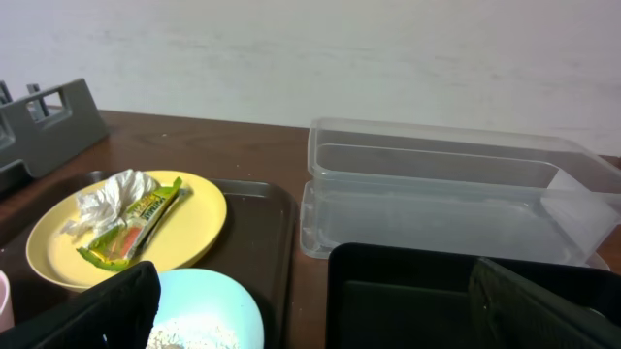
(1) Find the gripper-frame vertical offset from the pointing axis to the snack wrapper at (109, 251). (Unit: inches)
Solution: down by 4.8 inches
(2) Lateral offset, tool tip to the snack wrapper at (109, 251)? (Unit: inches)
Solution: left by 7.5 inches
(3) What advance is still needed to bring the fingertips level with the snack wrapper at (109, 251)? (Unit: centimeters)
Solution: 16.8 centimeters
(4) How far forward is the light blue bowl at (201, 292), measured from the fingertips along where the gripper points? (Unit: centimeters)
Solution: 11.1 centimeters
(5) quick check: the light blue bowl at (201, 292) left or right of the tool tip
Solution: left
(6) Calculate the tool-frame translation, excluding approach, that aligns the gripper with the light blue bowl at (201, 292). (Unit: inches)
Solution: left by 3.3 inches / down by 4.5 inches
